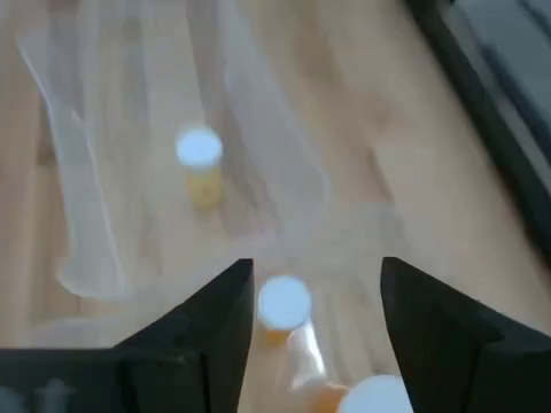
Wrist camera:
Prompt: Identify whether the small white-capped bottle @ (199, 141) is left or right of the gripper in the image.
Response: left

Prompt: How far laterally do the gripper fingers have to travel to be aligned with the white cap @ (285, 298), in centimetres? Digits only. Use signs: + is left.
Response: +0.2

Prompt: If the gripper moves 9 cm in the direction it points, is it still short of the white cap @ (285, 298), or not? True or false?
Response: false

Prompt: In the camera's picture, would you move the gripper up or down to point at the white cap @ (285, 298)?
Response: down

